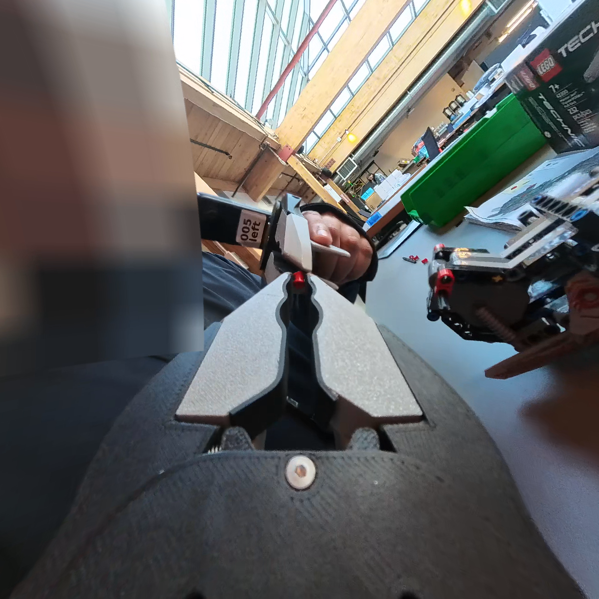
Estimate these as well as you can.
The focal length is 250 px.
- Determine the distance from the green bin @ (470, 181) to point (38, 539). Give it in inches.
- 28.1 in
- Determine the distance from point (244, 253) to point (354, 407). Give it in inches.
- 45.9 in
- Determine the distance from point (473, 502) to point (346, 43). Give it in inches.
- 244.3 in
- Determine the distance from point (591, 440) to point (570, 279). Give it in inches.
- 2.9 in
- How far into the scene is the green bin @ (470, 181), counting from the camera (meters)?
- 0.499 m
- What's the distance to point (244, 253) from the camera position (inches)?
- 46.2 in
